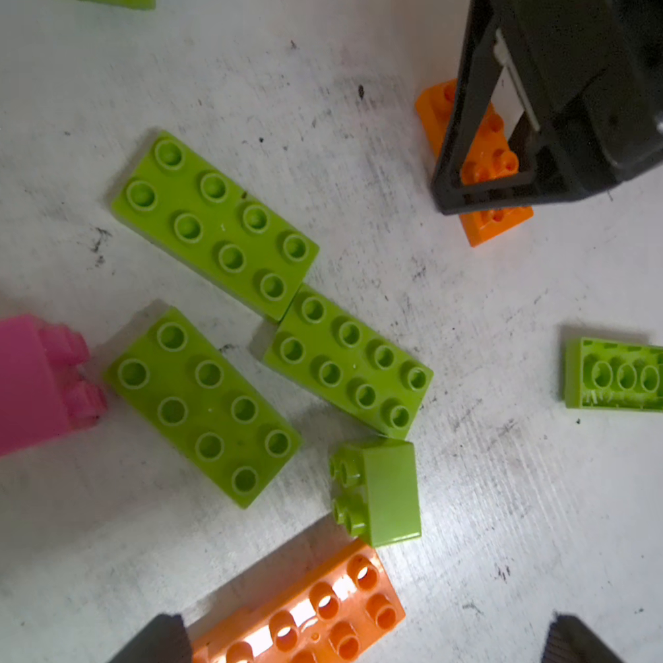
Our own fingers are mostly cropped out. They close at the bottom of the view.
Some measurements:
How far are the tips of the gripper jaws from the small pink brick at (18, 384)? Roughly 105 mm.
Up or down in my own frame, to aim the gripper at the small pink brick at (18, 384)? Up.
